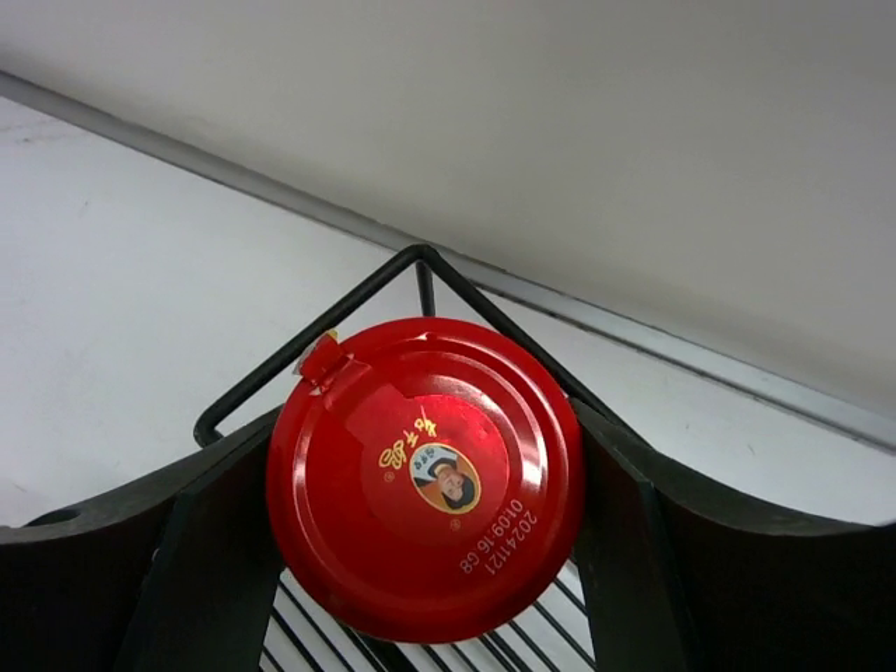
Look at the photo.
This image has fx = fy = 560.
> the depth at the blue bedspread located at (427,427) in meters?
not in frame
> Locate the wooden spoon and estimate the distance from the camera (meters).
not visible
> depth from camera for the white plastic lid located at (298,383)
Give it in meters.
not found
